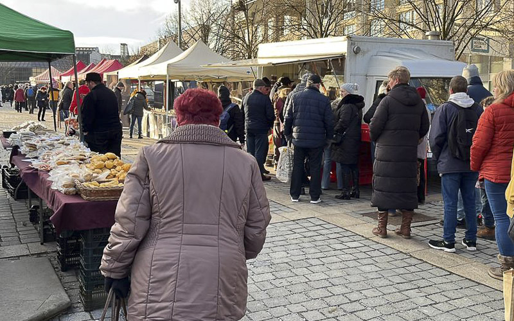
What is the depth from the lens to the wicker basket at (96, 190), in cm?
439.1
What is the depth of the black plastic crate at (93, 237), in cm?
447.7
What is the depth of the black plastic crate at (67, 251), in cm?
528.1
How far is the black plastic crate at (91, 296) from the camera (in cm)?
443.4
